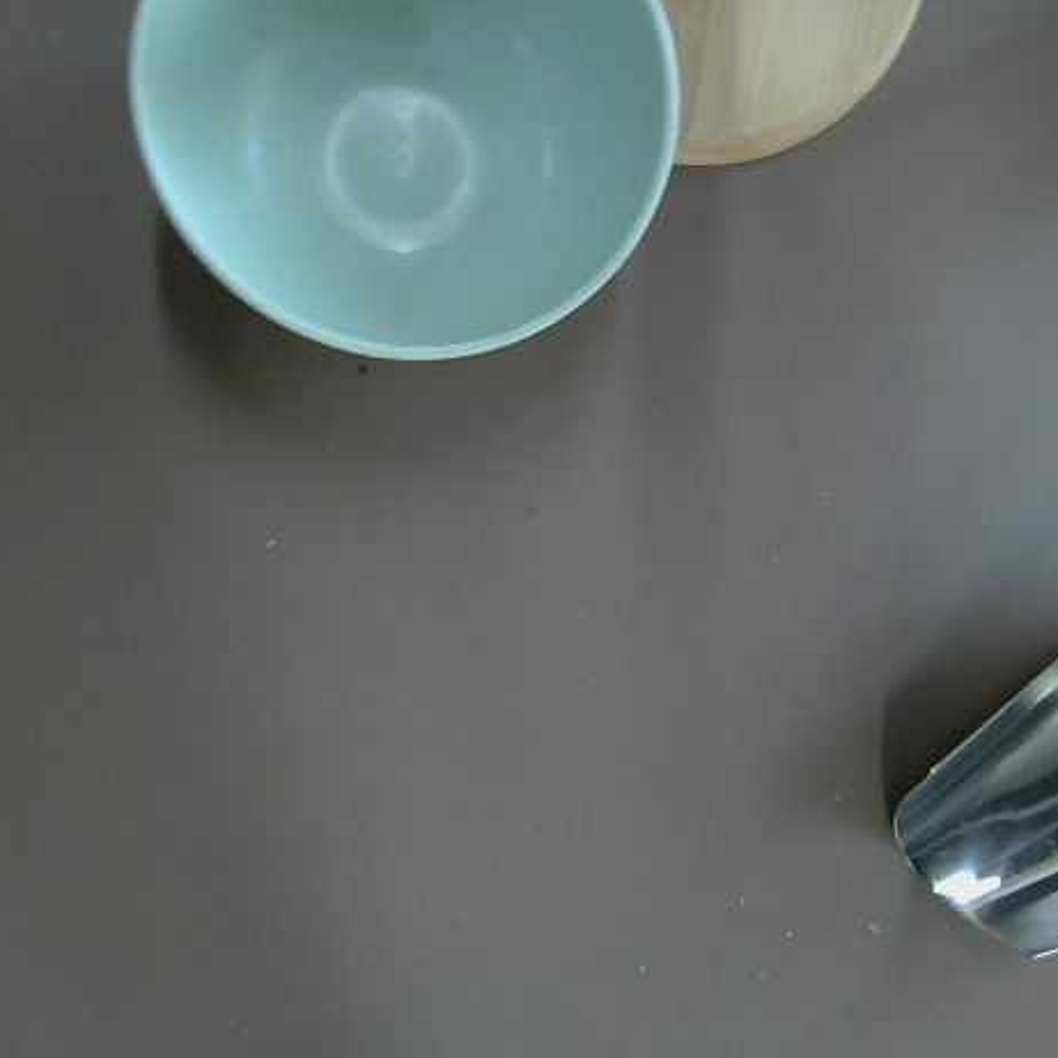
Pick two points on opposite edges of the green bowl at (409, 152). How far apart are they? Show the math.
Actual size: about 12.9 cm
Edges: (143, 157), (671, 157)
Size in pixels = 671 - 143 = 528 px
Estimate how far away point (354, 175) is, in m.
0.307
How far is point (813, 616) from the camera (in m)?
0.330
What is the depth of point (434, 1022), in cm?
31.8
